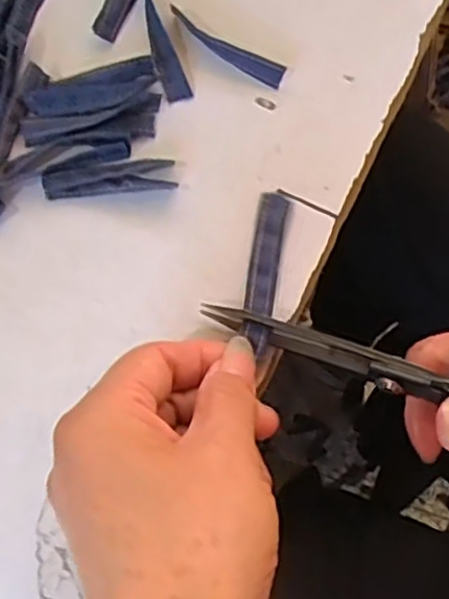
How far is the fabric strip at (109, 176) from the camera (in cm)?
29.9
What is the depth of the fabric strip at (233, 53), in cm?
31.1
